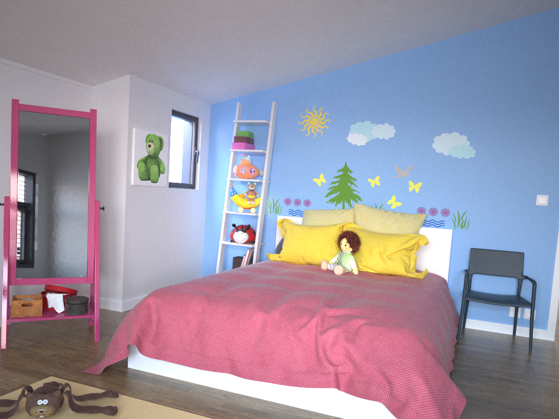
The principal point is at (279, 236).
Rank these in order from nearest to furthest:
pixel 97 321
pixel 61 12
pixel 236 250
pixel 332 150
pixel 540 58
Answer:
1. pixel 61 12
2. pixel 97 321
3. pixel 540 58
4. pixel 332 150
5. pixel 236 250

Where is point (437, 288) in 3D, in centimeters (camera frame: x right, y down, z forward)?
(111, 37, 341)

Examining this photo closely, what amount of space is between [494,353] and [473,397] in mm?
928

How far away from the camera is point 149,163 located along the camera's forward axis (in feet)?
13.0

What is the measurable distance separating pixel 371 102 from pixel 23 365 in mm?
3282

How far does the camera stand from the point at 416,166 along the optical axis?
4.09m

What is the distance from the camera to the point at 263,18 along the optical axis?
10.1 ft

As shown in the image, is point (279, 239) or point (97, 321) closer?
point (97, 321)

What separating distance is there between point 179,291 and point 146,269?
4.91 ft

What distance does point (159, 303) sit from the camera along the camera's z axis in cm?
260

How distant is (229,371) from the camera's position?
2365mm

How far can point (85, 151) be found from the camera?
10.3 ft

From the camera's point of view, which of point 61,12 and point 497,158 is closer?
point 61,12

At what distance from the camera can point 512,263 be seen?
3.80m

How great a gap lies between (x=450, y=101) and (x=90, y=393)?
3.39 m

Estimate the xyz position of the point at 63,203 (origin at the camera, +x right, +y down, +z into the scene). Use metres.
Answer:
(-1.38, -0.21, 3.09)

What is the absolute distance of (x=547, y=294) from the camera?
3779mm

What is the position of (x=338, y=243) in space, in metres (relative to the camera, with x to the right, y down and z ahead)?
(0.44, 0.05, 3.60)

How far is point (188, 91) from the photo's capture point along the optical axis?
169 inches

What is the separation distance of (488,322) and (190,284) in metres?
2.53

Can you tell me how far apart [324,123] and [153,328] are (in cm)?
260

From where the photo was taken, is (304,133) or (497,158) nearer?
(497,158)

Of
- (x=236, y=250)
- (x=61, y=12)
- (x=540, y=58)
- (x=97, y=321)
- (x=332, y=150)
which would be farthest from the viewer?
(x=236, y=250)
